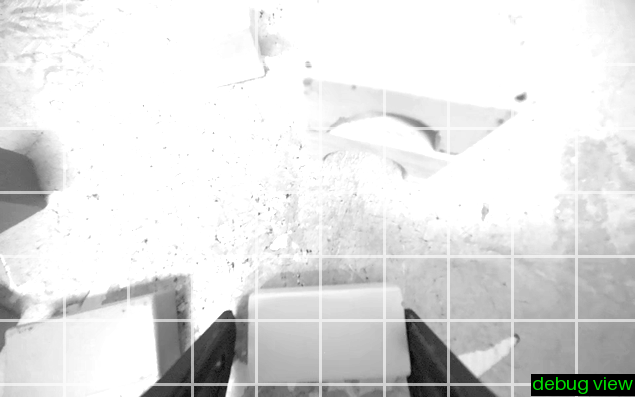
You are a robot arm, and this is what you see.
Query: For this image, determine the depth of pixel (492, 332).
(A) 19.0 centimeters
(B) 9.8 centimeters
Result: B
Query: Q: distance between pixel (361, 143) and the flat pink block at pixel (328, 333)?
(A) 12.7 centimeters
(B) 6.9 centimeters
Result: B
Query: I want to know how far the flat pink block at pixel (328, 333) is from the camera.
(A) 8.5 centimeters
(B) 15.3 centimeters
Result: A
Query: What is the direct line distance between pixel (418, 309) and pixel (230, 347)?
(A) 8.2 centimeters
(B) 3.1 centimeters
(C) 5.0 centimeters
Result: A
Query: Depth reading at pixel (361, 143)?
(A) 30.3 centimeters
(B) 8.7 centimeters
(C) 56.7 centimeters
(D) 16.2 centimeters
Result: B
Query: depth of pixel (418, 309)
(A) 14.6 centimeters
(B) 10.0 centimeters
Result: B
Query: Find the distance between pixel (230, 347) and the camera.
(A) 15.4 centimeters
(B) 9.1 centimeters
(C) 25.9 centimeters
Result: B
